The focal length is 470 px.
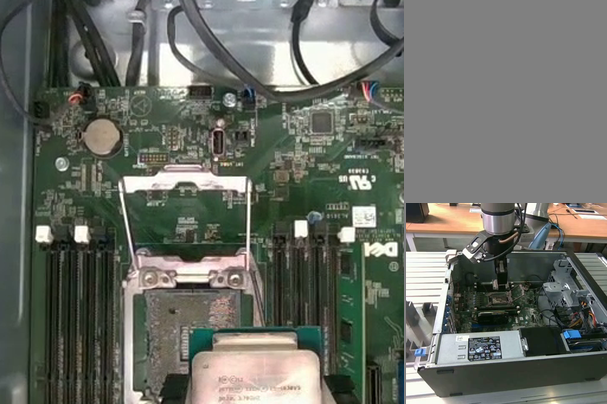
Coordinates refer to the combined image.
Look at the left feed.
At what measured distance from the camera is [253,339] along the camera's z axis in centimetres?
16.3

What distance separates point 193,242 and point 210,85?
0.09 metres

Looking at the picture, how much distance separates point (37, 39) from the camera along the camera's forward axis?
277 mm

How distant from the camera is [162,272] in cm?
25.5

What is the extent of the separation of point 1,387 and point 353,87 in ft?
0.80

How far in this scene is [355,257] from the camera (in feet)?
0.75

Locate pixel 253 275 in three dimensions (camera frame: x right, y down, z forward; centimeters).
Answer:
(2.8, 4.0, 25.2)

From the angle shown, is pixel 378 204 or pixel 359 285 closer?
pixel 359 285

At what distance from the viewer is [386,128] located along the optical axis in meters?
0.26

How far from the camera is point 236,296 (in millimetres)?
253

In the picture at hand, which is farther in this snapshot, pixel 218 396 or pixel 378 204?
pixel 378 204

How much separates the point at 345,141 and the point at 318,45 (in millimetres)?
63

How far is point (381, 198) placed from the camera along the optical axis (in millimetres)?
255

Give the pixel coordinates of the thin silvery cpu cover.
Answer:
[186,185]

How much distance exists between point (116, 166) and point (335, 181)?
123 millimetres

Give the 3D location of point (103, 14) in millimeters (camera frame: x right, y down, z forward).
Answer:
(-60, -115, 293)

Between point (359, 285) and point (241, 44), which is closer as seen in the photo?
point (359, 285)

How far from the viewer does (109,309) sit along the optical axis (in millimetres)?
257
